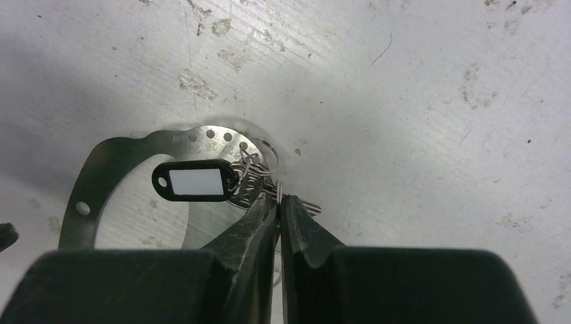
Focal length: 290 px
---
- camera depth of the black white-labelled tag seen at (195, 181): 6.3 inches
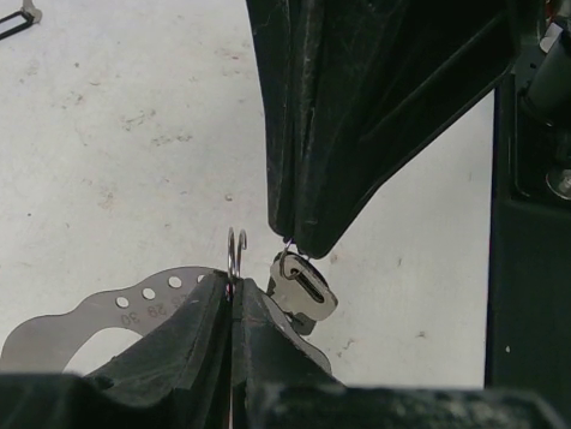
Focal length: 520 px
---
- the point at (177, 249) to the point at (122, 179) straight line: 2.7 inches
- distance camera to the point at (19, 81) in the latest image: 15.8 inches
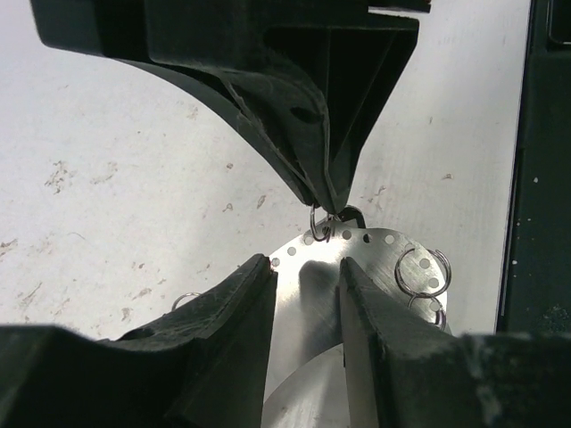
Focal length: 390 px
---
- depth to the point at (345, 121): 5.1 inches
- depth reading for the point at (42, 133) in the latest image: 15.2 inches
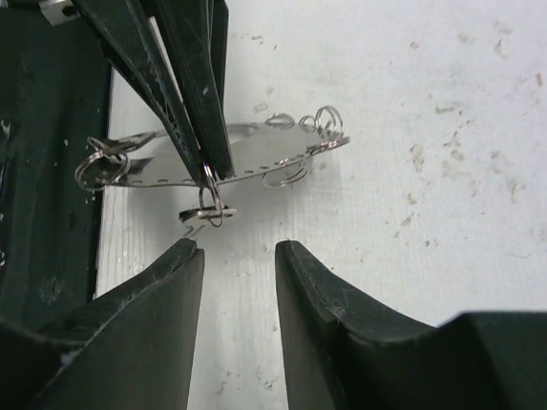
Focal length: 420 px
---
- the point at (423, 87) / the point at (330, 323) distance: 12.0 inches
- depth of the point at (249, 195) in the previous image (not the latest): 10.9 inches
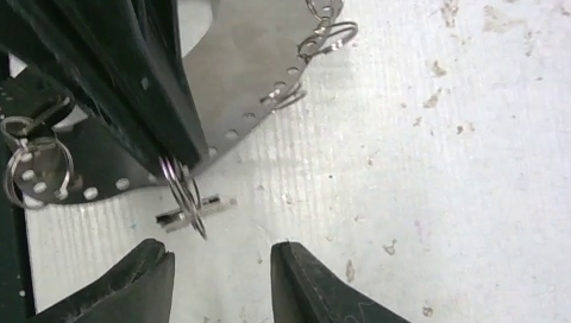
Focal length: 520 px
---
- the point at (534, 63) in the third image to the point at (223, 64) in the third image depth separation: 8.1 inches
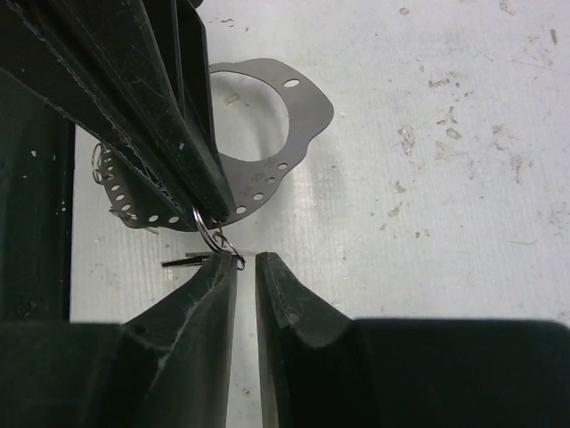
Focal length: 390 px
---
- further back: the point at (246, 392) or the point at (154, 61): the point at (246, 392)
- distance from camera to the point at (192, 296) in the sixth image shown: 3.8 inches
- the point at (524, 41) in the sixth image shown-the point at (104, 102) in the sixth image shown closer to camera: the point at (104, 102) in the sixth image shown
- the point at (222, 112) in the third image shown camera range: 4.8 inches
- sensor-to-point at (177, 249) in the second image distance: 12.9 inches
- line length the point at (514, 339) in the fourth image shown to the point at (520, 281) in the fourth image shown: 12.2 inches
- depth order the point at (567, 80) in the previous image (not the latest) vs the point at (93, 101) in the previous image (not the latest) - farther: the point at (567, 80) in the previous image (not the latest)
